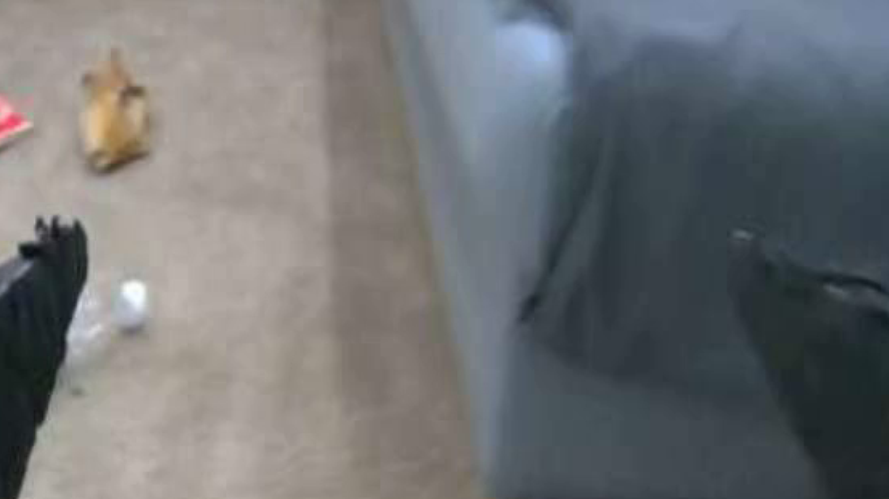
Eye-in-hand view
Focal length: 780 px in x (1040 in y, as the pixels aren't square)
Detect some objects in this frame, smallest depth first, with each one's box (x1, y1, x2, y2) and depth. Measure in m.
- clear plastic bottle: [67, 279, 149, 369], 0.742 m
- brown crumpled wrapper: [79, 50, 151, 173], 1.026 m

